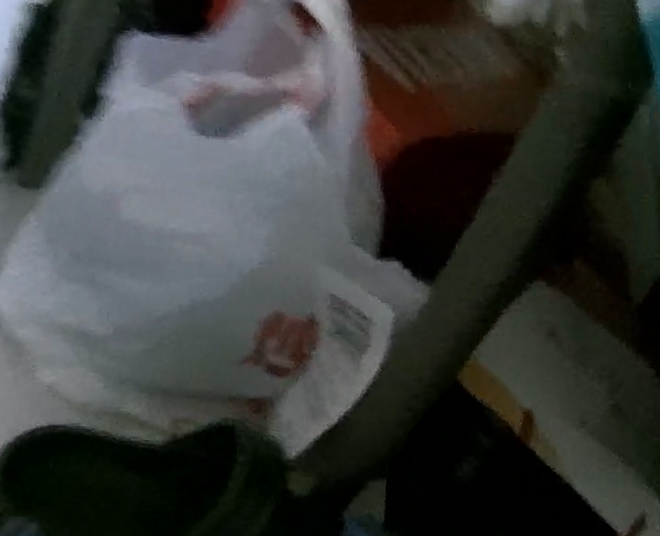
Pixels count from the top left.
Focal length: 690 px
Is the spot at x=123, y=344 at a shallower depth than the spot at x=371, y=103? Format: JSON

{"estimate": true}

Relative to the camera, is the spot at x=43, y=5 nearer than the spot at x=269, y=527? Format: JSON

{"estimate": false}

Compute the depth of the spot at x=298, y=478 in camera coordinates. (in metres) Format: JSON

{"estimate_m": 0.337}

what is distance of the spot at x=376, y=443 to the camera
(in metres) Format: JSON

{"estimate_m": 0.313}

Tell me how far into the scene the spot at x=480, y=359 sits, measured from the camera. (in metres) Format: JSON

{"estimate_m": 0.360}

